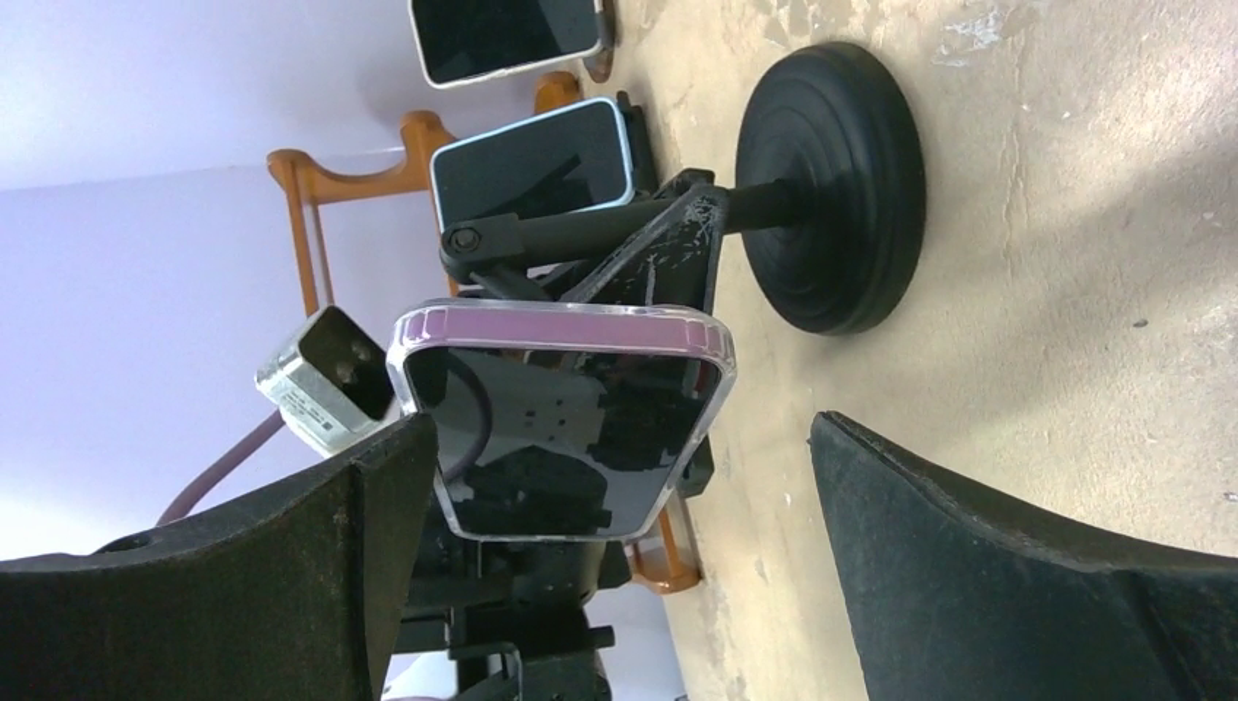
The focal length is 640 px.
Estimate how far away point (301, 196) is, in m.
0.637
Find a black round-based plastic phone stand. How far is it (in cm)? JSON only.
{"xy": [827, 132], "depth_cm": 22.1}
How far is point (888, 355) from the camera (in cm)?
24.0
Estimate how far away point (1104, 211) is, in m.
0.150
